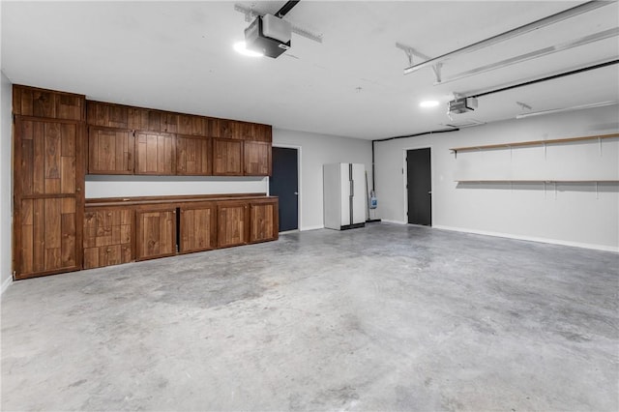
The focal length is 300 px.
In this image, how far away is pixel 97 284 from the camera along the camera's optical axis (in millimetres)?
3766

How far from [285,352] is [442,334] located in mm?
1280

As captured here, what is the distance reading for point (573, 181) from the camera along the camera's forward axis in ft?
18.6

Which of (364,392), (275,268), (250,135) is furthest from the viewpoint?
(250,135)

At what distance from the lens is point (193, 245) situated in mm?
5414

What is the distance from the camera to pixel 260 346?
231 centimetres

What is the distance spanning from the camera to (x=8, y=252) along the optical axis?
3789 millimetres

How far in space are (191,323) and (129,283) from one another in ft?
5.33

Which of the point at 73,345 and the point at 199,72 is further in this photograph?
the point at 199,72

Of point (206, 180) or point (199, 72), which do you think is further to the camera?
point (206, 180)

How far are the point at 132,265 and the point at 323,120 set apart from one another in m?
4.32

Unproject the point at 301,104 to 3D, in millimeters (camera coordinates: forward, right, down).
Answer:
(5051, -136, -1675)

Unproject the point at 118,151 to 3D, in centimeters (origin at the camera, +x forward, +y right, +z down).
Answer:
(496, -311, -89)

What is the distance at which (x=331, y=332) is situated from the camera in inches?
99.3

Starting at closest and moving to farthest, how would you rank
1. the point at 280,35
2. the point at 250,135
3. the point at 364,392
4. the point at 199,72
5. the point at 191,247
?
the point at 364,392 → the point at 280,35 → the point at 199,72 → the point at 191,247 → the point at 250,135

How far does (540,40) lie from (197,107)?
15.4 feet

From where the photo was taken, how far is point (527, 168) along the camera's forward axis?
6.28 metres

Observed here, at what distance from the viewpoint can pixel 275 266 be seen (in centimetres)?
453

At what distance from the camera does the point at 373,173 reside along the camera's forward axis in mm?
9445

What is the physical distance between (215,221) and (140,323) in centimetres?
307

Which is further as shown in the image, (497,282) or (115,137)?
(115,137)

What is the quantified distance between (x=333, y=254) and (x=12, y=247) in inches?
174

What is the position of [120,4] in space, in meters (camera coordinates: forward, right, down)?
(2.25, -1.40, -1.49)
